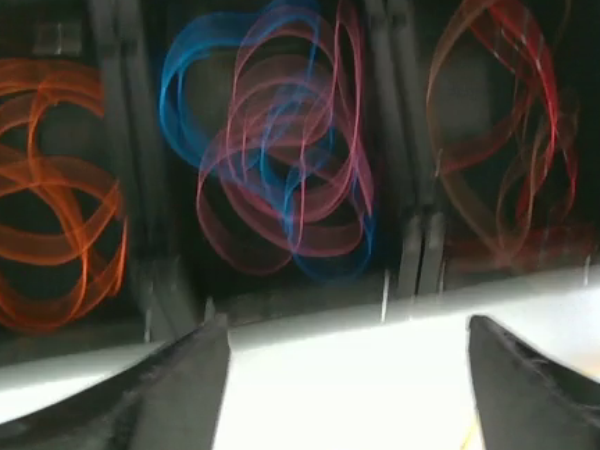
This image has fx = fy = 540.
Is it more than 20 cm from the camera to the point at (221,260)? Yes
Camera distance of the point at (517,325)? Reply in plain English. In this image, the depth of the point at (517,325) is roughly 32.3 cm.
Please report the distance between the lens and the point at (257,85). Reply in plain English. From the viewpoint of this photo, the point at (257,85) is 30.7 cm away.
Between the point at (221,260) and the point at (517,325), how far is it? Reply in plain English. From the point at (517,325) to the point at (221,260) it is 18.4 cm.
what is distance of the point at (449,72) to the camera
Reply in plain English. In camera coordinates, the point at (449,72) has a depth of 33.1 cm.
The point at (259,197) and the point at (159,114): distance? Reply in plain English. The direct distance between the point at (259,197) and the point at (159,114) works out to 7.4 cm.
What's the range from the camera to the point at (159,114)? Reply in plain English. The estimated depth of the point at (159,114) from the camera is 25.1 cm.
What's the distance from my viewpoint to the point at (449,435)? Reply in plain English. The point at (449,435) lies at roughly 31.6 cm from the camera.
